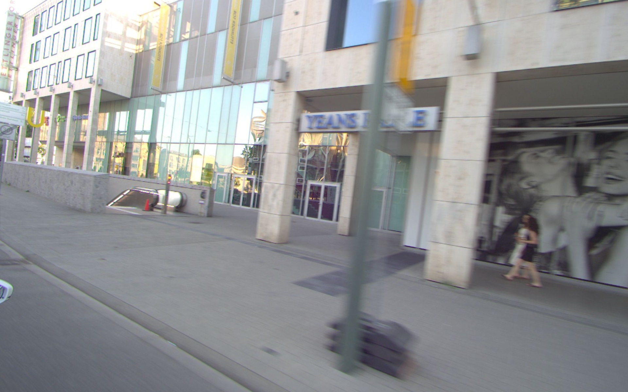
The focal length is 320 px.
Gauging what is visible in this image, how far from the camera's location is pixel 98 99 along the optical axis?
31.4 meters

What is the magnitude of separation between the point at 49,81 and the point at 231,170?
3049 centimetres

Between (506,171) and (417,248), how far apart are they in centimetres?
332

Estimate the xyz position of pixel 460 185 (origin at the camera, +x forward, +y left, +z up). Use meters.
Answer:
(6.66, -2.99, 0.39)

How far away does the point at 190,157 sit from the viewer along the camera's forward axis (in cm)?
2768

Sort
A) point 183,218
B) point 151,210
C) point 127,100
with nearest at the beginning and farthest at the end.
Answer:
point 183,218 < point 151,210 < point 127,100

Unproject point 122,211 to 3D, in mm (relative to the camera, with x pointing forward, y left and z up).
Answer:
(13802, 8240, -261)

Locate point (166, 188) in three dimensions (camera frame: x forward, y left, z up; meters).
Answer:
(17.36, 7.99, 0.83)

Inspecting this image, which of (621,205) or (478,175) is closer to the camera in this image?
(478,175)

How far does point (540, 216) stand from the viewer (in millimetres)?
8586

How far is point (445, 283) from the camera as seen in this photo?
21.9ft

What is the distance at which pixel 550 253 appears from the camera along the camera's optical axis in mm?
8414

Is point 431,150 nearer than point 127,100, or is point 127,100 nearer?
point 431,150

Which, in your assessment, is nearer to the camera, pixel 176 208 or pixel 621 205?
pixel 621 205

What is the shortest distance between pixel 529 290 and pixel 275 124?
751cm

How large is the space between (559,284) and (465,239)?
11.9ft

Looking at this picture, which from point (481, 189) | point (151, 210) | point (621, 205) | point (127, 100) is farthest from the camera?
point (127, 100)

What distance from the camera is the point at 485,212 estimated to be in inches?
366

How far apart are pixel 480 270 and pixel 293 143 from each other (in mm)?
6148

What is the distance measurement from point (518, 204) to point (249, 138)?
19.0 m

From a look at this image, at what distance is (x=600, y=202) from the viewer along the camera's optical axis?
7953 mm

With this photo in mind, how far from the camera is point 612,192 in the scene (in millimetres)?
7853

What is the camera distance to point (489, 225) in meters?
9.23
